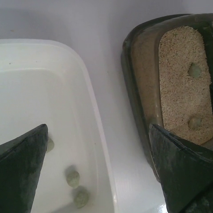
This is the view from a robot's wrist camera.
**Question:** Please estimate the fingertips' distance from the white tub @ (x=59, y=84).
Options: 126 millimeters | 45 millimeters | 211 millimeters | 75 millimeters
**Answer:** 211 millimeters

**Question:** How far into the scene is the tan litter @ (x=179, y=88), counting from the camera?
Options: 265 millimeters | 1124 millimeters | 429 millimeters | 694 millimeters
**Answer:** 429 millimeters

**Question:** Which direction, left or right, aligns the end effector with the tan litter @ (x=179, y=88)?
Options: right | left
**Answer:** right

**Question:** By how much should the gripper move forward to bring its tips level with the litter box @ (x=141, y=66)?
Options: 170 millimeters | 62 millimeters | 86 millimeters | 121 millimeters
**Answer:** 170 millimeters

